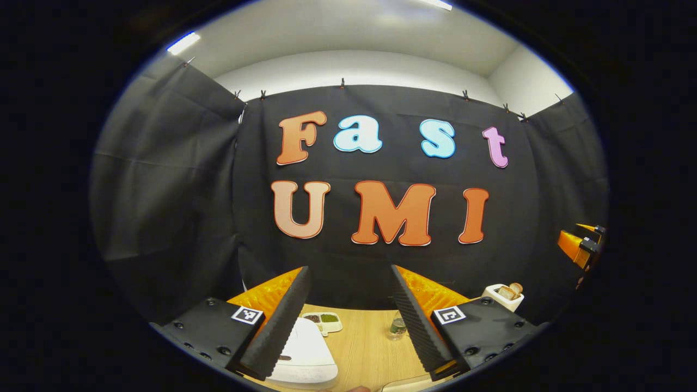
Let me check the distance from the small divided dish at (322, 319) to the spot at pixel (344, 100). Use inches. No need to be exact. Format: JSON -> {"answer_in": 48}
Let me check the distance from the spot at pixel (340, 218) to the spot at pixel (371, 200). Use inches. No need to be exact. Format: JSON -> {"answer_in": 7}
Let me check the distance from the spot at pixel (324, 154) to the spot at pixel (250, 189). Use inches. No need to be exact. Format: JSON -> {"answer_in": 19}
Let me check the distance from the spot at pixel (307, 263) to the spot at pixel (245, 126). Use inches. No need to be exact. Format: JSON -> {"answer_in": 40}
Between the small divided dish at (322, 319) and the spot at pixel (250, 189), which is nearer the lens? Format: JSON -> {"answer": "small divided dish at (322, 319)"}
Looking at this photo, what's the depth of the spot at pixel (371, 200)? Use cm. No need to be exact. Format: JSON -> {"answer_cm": 74}
